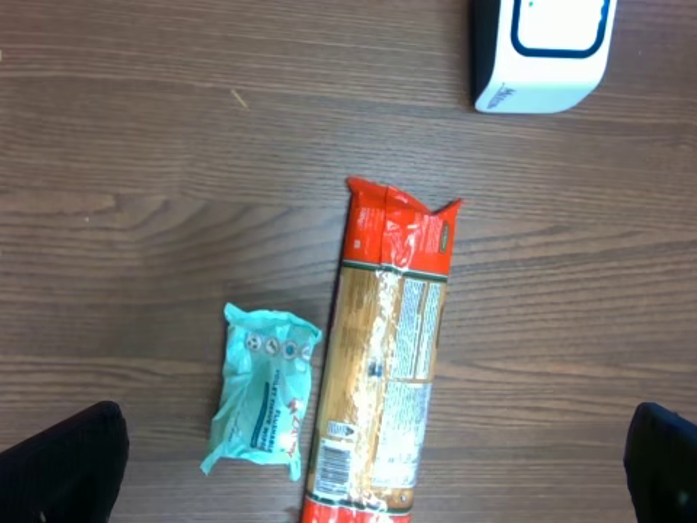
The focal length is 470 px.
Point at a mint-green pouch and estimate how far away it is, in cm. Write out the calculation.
Location: (272, 339)
Endpoints: (252, 460), (274, 311)
Apparent size = √((274 − 252)² + (460 − 311)²) = 151 px
Actual size ≈ 11.0 cm
Distance = focal length × actual size / apparent size = 470 × 11.0 / 151 = 34.2 cm
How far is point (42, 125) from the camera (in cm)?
34.9
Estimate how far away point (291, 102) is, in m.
0.377
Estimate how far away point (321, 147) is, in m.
0.381
